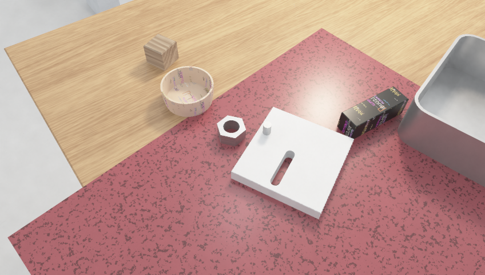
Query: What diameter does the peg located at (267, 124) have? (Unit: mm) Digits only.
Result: 10
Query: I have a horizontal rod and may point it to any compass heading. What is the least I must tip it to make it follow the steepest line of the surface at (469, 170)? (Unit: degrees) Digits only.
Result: 90
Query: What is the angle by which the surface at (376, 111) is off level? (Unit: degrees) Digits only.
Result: 0
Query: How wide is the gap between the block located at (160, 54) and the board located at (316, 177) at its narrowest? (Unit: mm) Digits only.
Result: 169
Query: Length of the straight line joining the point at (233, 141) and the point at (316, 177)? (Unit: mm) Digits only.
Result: 109
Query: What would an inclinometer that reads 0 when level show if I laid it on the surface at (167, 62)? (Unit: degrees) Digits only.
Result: 90
